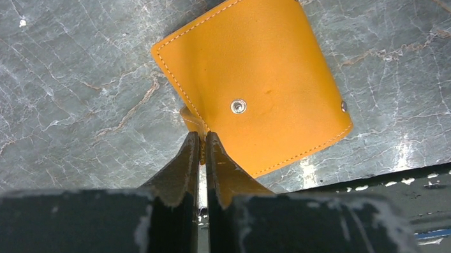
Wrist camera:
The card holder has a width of 75 mm.
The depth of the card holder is 147 mm.
